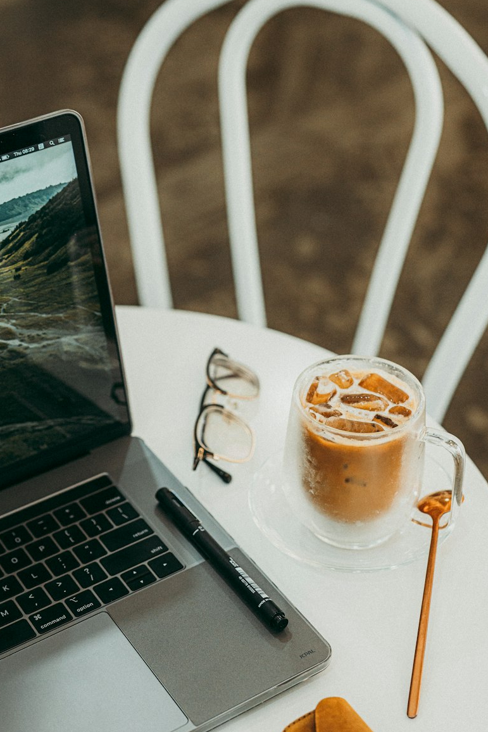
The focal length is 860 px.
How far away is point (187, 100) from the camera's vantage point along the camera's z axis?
254 cm

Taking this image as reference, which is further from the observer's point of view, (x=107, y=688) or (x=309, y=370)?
(x=309, y=370)

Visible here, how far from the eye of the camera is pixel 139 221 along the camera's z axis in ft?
3.50

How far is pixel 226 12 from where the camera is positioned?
2742 mm

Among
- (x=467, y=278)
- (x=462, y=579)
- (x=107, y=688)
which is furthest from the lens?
(x=467, y=278)

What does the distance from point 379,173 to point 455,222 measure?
0.26m

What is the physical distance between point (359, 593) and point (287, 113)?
2.09 m

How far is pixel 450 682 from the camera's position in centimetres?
58

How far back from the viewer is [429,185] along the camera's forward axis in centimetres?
239

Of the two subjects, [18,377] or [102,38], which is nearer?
[18,377]

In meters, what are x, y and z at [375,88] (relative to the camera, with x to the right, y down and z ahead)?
(0.40, -0.85, 2.63)

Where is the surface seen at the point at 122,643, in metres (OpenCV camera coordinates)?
(-0.08, 0.19, 0.58)

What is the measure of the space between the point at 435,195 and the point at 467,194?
0.09m

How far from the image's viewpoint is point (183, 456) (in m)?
0.76

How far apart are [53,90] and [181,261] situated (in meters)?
0.74

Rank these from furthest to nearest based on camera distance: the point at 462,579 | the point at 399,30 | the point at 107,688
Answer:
the point at 399,30, the point at 462,579, the point at 107,688

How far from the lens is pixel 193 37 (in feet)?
8.85

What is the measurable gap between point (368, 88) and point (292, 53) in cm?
26

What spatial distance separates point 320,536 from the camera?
0.68m

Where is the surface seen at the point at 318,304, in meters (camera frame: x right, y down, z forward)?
(0.18, -0.15, 2.06)

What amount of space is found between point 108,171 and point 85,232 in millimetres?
1759

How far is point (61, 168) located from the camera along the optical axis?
0.61m

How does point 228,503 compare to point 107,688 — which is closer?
point 107,688
